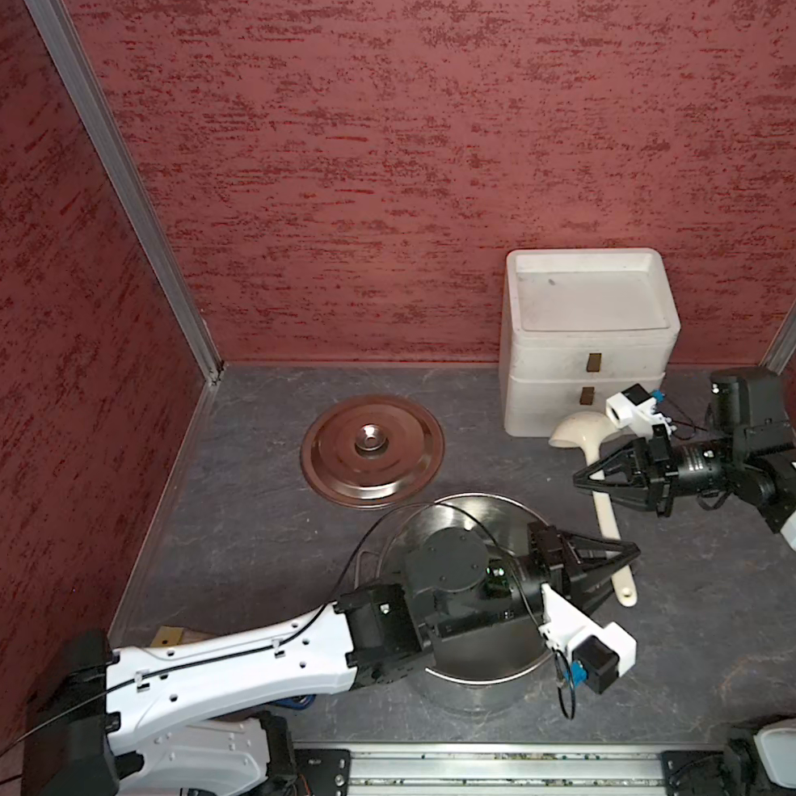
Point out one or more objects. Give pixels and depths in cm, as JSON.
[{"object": "steel pot lid", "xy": [364, 452], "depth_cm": 108.0}]
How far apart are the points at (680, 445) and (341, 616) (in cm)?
38.4
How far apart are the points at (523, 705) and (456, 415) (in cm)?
53.6
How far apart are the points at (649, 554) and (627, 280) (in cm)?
47.9
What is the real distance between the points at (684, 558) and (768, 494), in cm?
46.9
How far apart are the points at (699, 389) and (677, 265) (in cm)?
26.9
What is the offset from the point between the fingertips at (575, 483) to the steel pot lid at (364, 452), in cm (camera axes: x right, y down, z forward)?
-30.8, -1.2, 43.3
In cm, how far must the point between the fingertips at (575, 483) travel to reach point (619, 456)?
5.6
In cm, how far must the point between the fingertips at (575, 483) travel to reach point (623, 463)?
6.0
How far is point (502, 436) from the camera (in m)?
1.13
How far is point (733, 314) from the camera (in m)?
1.18
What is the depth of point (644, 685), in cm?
83.4
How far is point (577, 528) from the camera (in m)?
1.00
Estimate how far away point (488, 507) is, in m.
0.70
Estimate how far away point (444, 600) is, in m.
0.47
